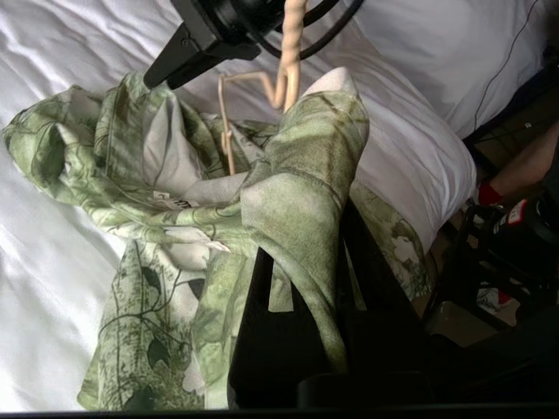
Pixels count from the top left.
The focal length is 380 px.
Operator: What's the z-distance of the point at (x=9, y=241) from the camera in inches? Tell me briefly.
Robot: 11.4 inches, roughly.
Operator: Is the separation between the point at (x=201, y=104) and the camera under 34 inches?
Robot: Yes.
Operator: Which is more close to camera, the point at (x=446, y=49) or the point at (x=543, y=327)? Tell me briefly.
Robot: The point at (x=543, y=327), I think.
